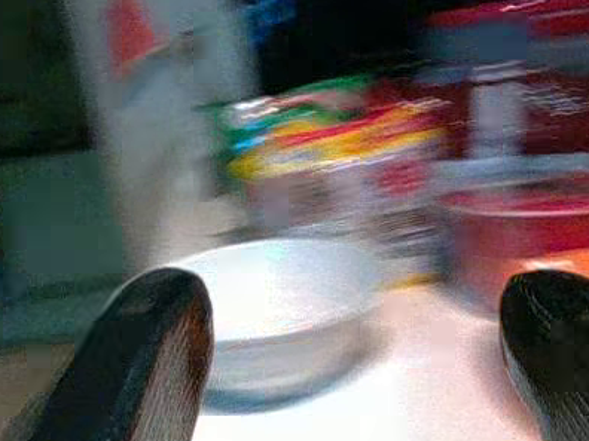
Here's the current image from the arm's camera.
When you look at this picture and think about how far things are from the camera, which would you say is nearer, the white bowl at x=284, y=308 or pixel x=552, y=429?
pixel x=552, y=429
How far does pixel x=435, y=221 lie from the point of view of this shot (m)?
0.474 metres
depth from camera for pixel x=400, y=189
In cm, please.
45.9 centimetres
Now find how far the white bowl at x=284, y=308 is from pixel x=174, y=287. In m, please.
0.337 metres
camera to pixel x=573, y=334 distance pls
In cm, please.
7.6 centimetres
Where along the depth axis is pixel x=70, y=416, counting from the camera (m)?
0.062 metres
